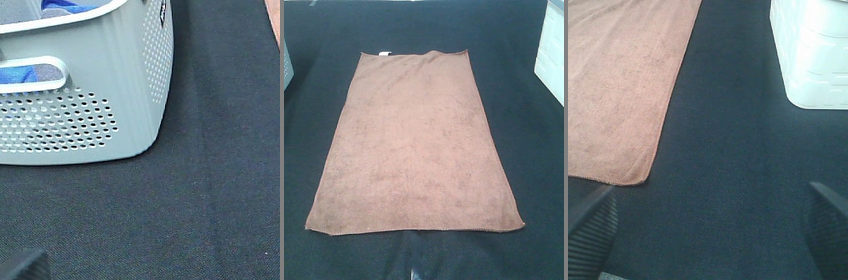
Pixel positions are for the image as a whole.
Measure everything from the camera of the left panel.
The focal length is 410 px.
Is the grey basket at <58, 96> sitting left or right of the fingertips?
Answer: left
Moving forward 16 cm along where it's aimed, does the hand stay short of the grey basket at <58, 96>?
Answer: yes
